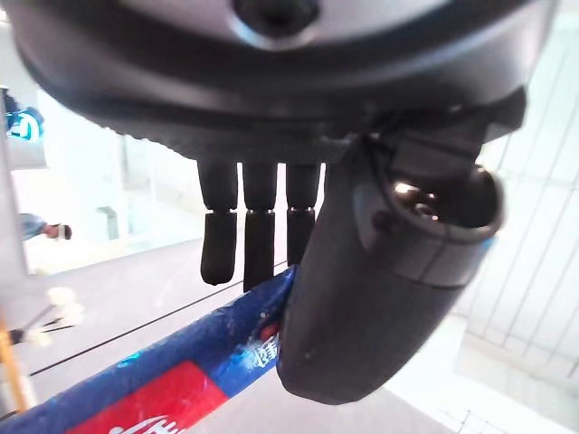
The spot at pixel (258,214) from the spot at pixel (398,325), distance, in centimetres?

9.3 cm.

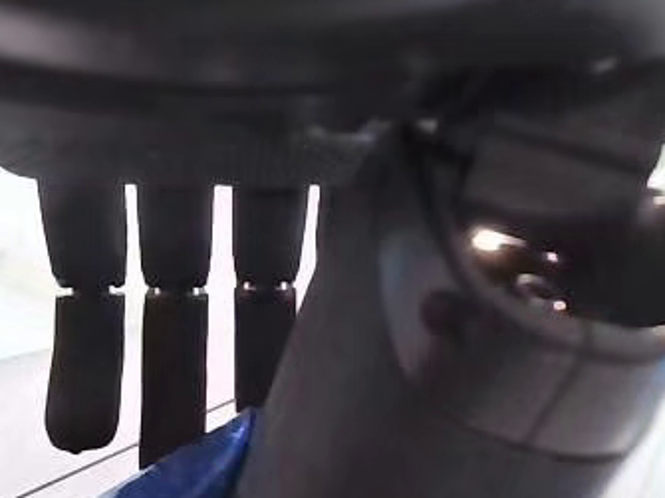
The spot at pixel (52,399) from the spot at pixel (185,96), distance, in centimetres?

10.1 cm.

